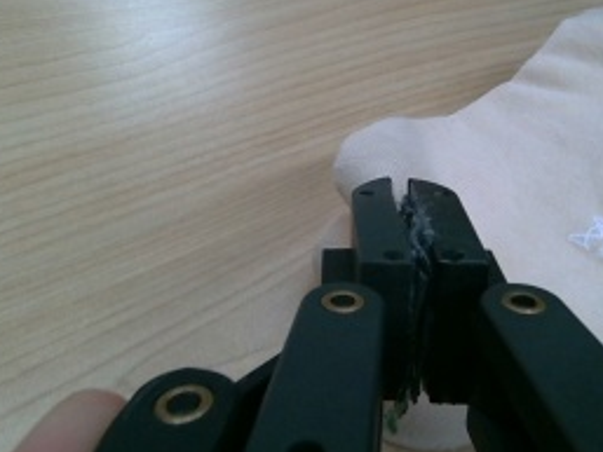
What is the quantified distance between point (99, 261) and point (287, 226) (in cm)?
5.5

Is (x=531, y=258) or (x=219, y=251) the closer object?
(x=531, y=258)

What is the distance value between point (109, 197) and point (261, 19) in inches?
4.24

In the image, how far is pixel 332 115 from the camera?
0.193 meters

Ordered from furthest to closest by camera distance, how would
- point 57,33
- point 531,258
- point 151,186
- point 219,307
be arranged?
point 57,33 > point 151,186 > point 219,307 > point 531,258

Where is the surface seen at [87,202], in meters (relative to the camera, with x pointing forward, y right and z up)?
(0.162, -0.065, 0.007)

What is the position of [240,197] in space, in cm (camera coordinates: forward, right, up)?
(16.8, -1.9, 0.9)

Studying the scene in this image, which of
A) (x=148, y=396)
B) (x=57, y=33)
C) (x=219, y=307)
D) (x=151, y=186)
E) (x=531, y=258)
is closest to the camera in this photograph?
(x=148, y=396)

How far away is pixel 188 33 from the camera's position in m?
0.211

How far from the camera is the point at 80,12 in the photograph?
8.34 inches

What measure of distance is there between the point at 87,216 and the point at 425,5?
18.1cm

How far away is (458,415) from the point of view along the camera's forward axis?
0.384ft

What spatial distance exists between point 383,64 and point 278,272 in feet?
0.360

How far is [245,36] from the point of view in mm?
214

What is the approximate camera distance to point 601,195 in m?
0.134

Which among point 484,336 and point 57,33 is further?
point 57,33

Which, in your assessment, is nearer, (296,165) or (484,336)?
(484,336)

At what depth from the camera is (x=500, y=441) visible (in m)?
0.069

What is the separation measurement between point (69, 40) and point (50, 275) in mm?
102

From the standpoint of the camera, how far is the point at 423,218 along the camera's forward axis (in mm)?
95

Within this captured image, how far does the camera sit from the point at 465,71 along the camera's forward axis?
0.216 metres

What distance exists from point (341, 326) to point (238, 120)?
13.1 cm

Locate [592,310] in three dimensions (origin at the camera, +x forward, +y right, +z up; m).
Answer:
(0.111, 0.067, -0.020)
